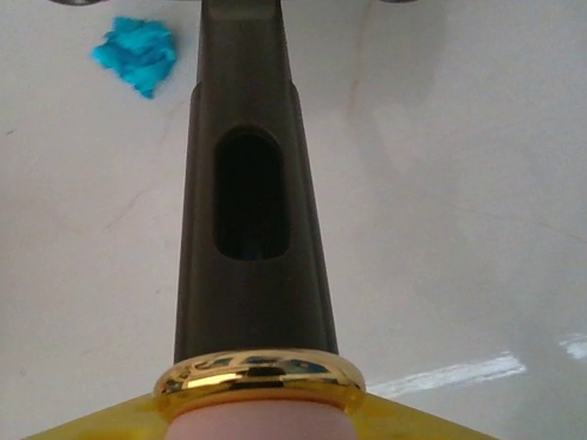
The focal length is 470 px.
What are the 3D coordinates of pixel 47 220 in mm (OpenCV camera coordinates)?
(-163, 0, 297)

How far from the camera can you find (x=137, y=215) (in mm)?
279

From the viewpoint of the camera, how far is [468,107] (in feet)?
0.745

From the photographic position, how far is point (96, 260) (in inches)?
11.39

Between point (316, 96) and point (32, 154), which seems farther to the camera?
point (32, 154)

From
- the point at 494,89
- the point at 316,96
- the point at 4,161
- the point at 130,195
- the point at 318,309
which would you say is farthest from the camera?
the point at 4,161

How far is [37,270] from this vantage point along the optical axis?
0.994ft

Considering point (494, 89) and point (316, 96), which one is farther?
point (316, 96)

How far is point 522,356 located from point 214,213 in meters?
0.209

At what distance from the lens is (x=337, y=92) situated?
242 millimetres

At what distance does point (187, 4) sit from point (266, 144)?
21.2 cm

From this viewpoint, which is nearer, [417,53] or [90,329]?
[417,53]

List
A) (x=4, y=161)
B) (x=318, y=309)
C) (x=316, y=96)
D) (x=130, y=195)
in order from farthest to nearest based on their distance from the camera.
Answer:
(x=4, y=161), (x=130, y=195), (x=316, y=96), (x=318, y=309)

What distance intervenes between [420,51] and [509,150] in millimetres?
63

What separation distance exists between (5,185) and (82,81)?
0.093m

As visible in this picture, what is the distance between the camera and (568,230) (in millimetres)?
220

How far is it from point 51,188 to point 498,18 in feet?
0.888

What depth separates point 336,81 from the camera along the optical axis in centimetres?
24.2

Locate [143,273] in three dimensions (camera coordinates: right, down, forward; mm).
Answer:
(-93, 33, 281)

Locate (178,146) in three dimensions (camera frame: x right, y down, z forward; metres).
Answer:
(-0.067, -0.043, 0.268)

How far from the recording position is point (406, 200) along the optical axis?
0.238 meters

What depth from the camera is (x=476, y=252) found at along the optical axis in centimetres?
23.1

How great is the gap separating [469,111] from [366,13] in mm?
70
